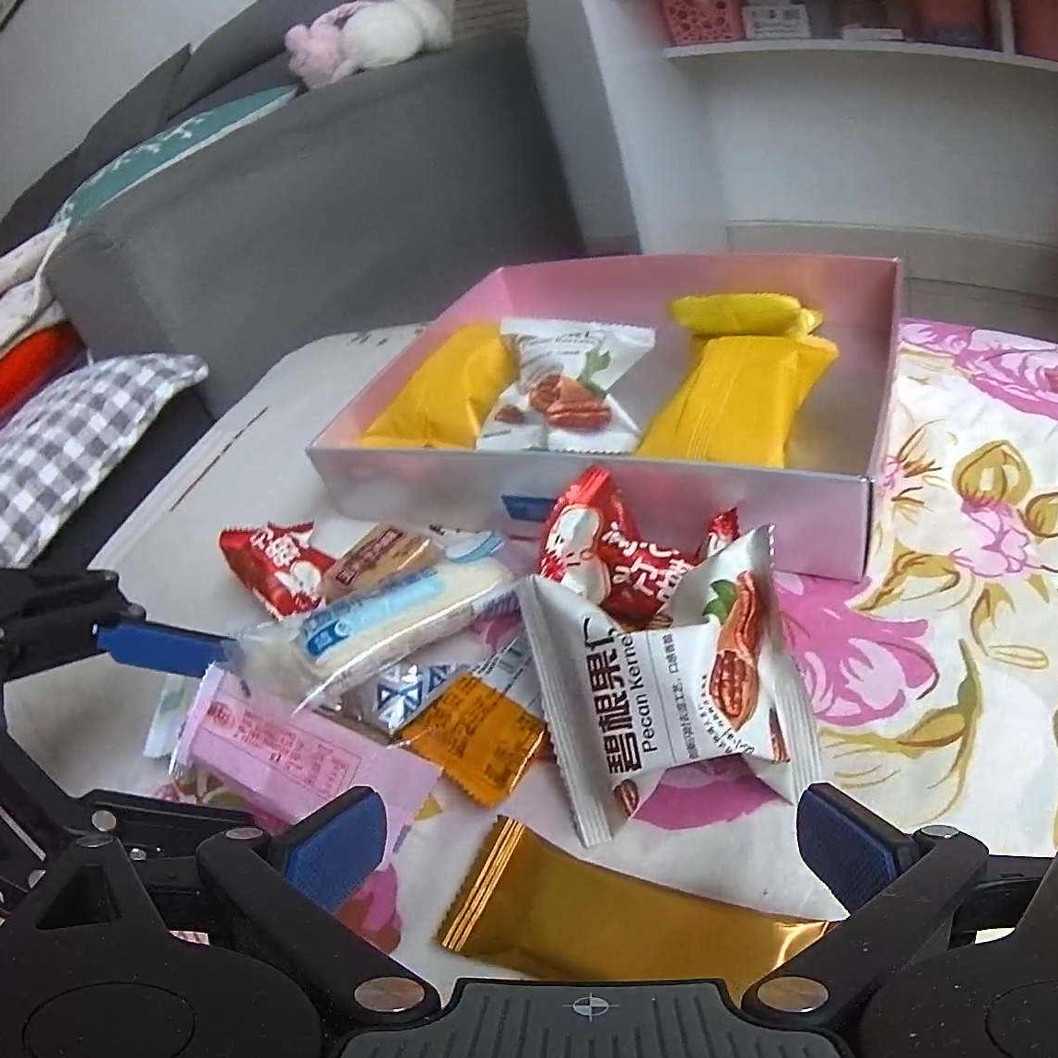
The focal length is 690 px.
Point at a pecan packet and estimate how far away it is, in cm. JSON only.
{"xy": [635, 704], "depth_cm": 17.0}
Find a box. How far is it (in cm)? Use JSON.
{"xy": [819, 504], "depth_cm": 20.7}
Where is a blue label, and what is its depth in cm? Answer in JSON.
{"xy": [523, 508], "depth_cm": 26.6}
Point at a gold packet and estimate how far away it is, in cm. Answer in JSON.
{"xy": [537, 911], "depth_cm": 17.3}
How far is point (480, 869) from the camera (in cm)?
18.6
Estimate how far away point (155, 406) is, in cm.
44.8
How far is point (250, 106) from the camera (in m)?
0.63
